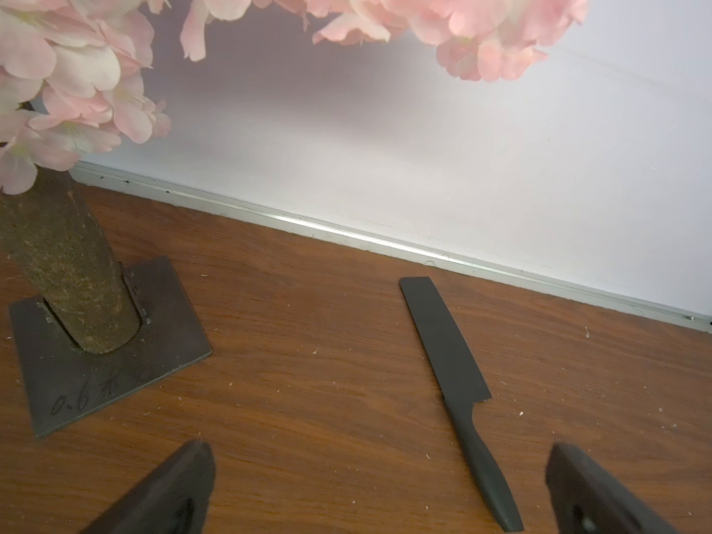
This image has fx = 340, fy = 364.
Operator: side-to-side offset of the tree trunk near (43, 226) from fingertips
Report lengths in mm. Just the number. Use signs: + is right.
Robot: -210
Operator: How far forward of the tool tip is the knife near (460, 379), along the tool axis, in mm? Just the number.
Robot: 231
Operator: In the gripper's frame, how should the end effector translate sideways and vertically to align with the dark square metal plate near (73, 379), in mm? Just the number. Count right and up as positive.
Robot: -276, -149
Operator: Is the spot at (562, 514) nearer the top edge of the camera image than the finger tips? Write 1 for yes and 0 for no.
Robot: 0
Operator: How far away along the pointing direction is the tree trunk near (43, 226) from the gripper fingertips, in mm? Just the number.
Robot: 133
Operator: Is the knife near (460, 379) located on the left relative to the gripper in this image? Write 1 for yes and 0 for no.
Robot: 0
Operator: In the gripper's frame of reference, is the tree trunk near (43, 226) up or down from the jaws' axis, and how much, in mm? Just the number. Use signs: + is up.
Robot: 4
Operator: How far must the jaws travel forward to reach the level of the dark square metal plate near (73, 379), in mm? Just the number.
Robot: 161
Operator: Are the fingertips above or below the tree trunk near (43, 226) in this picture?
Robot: below
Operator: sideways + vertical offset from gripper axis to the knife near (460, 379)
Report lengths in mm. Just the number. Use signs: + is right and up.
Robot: 98, -224
